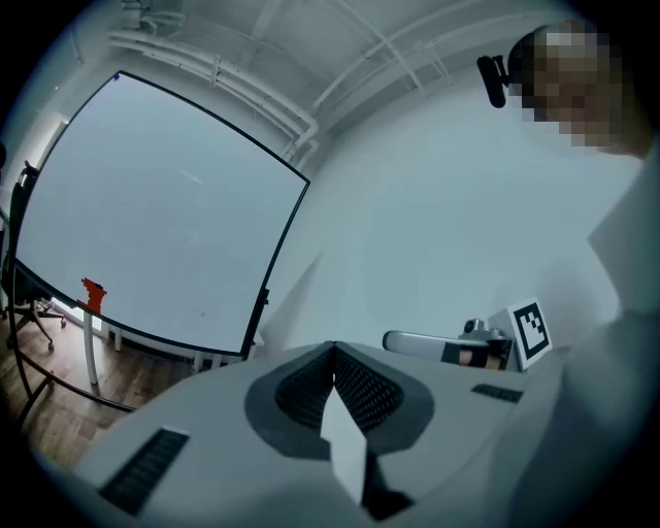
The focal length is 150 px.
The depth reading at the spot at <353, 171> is 1176 millimeters.
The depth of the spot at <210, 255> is 501 millimeters.
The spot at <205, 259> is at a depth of 489 millimeters.
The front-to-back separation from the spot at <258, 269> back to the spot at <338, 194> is 574 millimeters.
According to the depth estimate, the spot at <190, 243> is 448 millimeters from the camera.
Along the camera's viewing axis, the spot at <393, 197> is 760 millimeters out.
